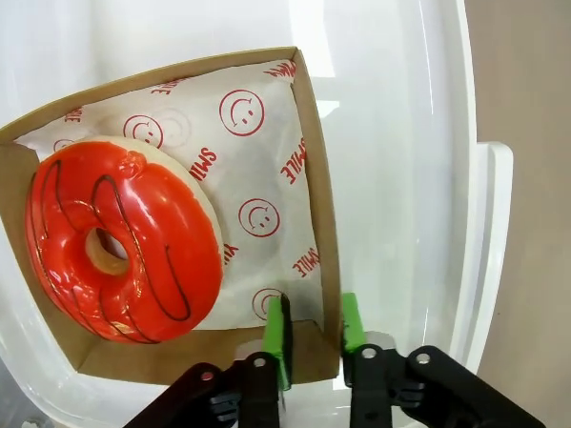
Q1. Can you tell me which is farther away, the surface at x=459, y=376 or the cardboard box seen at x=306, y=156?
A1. the cardboard box seen at x=306, y=156

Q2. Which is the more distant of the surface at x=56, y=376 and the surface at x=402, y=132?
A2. the surface at x=56, y=376

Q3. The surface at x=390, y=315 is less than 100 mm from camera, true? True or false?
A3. false

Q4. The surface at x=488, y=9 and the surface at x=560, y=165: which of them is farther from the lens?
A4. the surface at x=560, y=165

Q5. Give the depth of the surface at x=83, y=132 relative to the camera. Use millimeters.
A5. 126 mm

